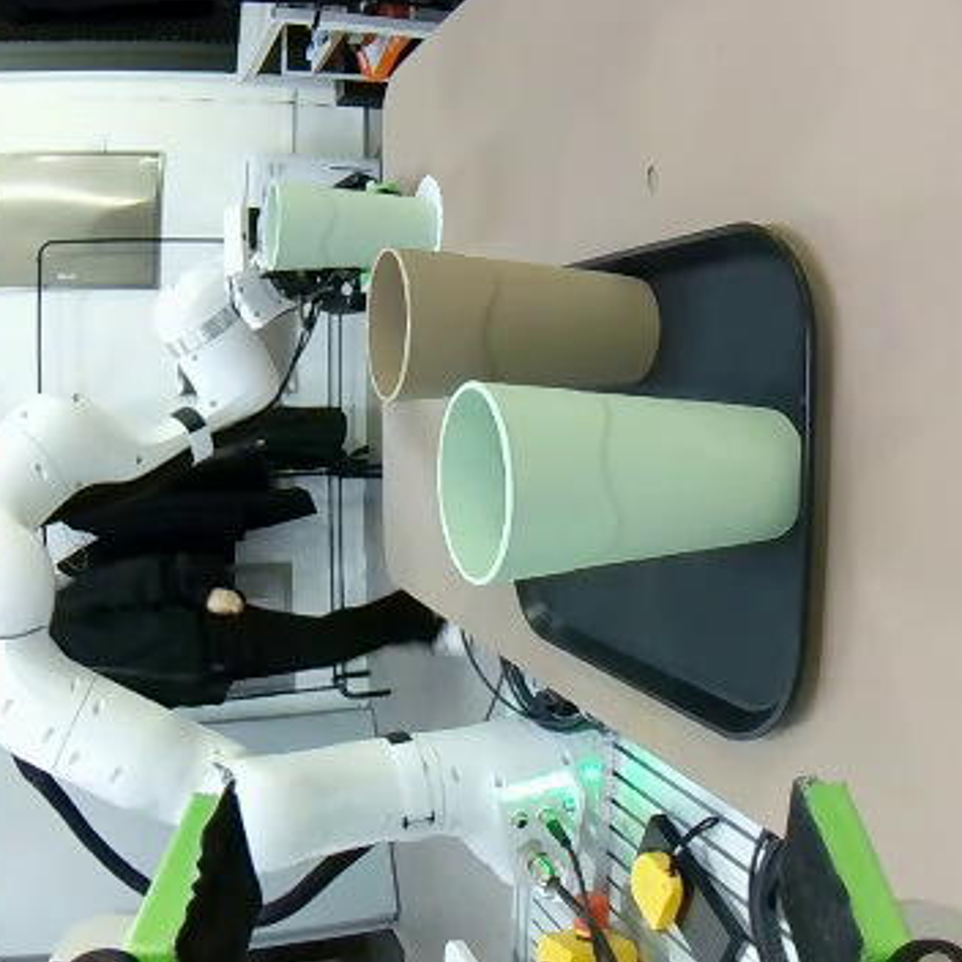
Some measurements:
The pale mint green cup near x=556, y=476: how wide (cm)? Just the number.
7.0

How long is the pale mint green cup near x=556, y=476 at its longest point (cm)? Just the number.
16.9

